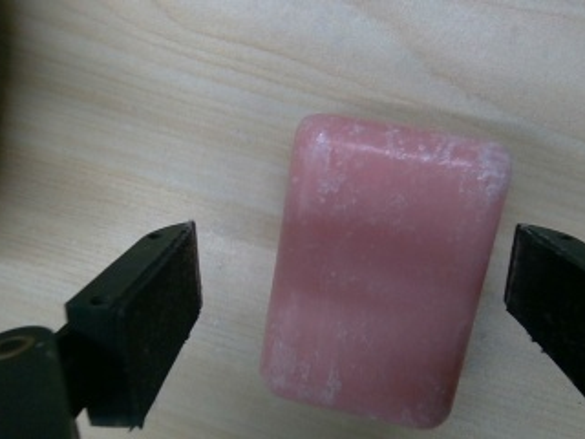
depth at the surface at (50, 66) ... 0.136m
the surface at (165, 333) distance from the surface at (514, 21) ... 0.120m
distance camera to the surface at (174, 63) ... 0.127m
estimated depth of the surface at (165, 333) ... 0.080m
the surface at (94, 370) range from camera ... 0.067m
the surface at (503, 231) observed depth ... 0.116m
